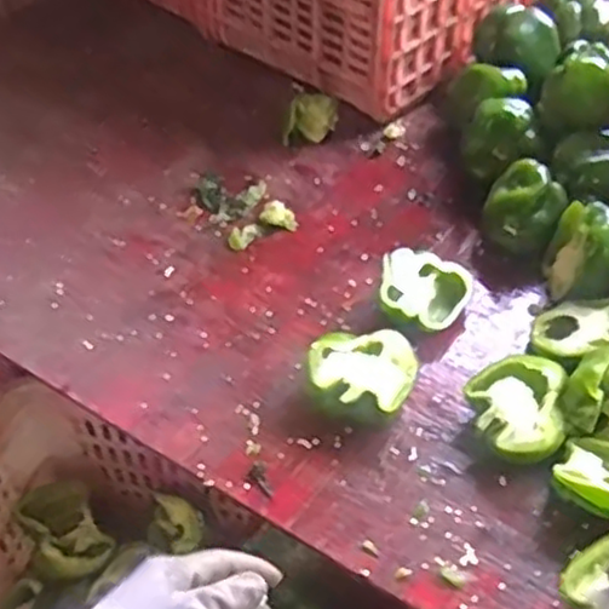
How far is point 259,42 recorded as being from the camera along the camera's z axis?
1067mm

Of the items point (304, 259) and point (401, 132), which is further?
point (401, 132)

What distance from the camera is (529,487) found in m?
0.636

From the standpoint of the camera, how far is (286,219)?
87.1 cm

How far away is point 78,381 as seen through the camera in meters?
0.705

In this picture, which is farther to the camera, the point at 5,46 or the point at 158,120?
the point at 5,46

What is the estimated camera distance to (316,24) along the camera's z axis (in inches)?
38.97

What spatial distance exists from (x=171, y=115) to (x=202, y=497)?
1.483ft

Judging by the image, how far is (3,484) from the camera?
79.9 cm

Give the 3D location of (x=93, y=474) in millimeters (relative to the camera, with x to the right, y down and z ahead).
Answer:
(-222, 180, 867)

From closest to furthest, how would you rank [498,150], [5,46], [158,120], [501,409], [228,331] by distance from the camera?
[501,409], [228,331], [498,150], [158,120], [5,46]

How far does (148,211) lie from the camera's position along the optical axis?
0.889 metres

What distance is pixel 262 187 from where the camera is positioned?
3.005ft

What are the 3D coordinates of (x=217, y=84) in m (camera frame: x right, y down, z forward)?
(-0.107, -0.272, 1.055)

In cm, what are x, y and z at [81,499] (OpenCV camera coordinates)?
(-23.0, 20.3, 84.9)

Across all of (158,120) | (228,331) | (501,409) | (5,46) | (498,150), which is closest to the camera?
(501,409)

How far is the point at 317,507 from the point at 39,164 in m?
0.537

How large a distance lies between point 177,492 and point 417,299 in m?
0.328

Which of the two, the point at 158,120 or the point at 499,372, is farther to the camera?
the point at 158,120

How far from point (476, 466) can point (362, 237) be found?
297 mm

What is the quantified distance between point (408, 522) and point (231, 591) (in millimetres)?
209

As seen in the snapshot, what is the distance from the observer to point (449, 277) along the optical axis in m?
0.773

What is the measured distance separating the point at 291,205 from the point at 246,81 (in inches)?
9.97
